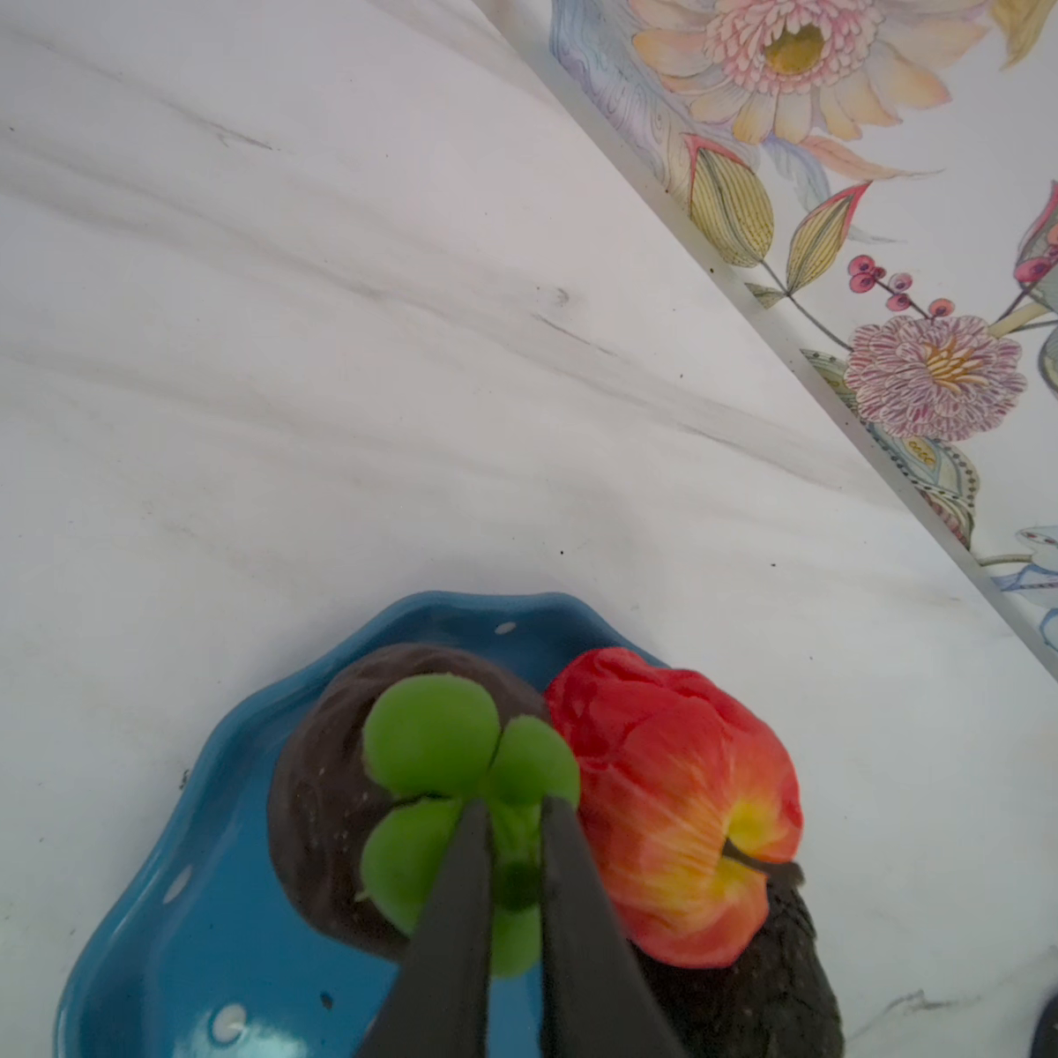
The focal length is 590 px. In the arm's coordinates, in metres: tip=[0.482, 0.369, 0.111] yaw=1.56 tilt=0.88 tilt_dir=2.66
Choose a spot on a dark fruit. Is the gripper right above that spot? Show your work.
Dark fruit: pixel (320, 808)
Where the gripper would land: (517, 844)
Gap right in the picture ≈ -0.028 m
Gap up in the picture ≈ 0.004 m
Picture right, in the arm's axes = (cos(yaw), sin(yaw)) = (cos(1.56), sin(1.56)) = (0.011, 1.000)
Picture up, in the arm's axes = (-sin(yaw), cos(yaw)) = (-1.000, 0.011)
Move = gap right × picture right + gap up × picture up = -0.028 × (0.011, 1.000) + 0.004 × (-1.000, 0.011) = (-0.004, -0.028) m
Target = tip + move = (0.482, 0.369) + (-0.004, -0.028) = (0.478, 0.341) m
Length of the move = √((-0.004)² + (-0.028)²) = 0.028 m
Lined up (within 0.02 m)? 0.028 ≥ 0.02, so no
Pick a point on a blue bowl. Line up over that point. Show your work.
Blue bowl: pixel (162, 953)
Where the gripper would land: (517, 844)
Gap right in the picture ≈ -0.046 m
Gap up in the picture ≈ -0.029 m
Picture right, in the arm's axes = (cos(yaw), sin(yaw)) = (cos(1.56), sin(1.56)) = (0.011, 1.000)
Picture up, in the arm's axes = (-sin(yaw), cos(yaw)) = (-1.000, 0.011)
Move = gap right × picture right + gap up × picture up = -0.046 × (0.011, 1.000) + (-0.029) × (-1.000, 0.011) = (0.028, -0.046) m
Target = tip + move = (0.482, 0.369) + (0.028, -0.046) = (0.510, 0.323) m
Length of the move = √(0.028² + (-0.046)²) = 0.054 m
Lined up to begin with (within 0.02 m)? 0.054 ≥ 0.02, so no
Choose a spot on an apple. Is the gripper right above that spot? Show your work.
Apple: pixel (678, 808)
Where the gripper would land: (517, 844)
Gap right in the picture ≈ 0.051 m
Gap up in the picture ≈ 0.000 m
Picture right, in the arm's axes = (cos(yaw), sin(yaw)) = (cos(1.56), sin(1.56)) = (0.011, 1.000)
Picture up, in the arm's axes = (-sin(yaw), cos(yaw)) = (-1.000, 0.011)
Move = gap right × picture right + gap up × picture up = 0.051 × (0.011, 1.000) + 0.000 × (-1.000, 0.011) = (0.001, 0.051) m
Target = tip + move = (0.482, 0.369) + (0.001, 0.051) = (0.483, 0.420) m
Length of the move = √(0.001² + 0.051²) = 0.051 m
Lined up (within 0.02 m)? 0.051 ≥ 0.02, so no
